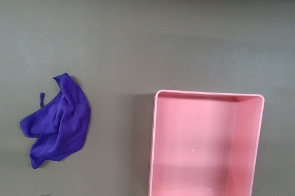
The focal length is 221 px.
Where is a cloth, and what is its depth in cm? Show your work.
Position in the image: (58, 121)
Endpoints: (21, 130), (90, 108)
Span in pixels = sqrt((90 - 21)^2 + (130 - 108)^2) = 72 px
Actual span ≈ 18.0 cm
Distance from the camera = focal length * actual span / span in pixels = 221 * 18.0 / 72 = 55.2 cm
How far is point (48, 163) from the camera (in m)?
0.591
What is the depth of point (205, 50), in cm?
55.3
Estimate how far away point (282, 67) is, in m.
0.565
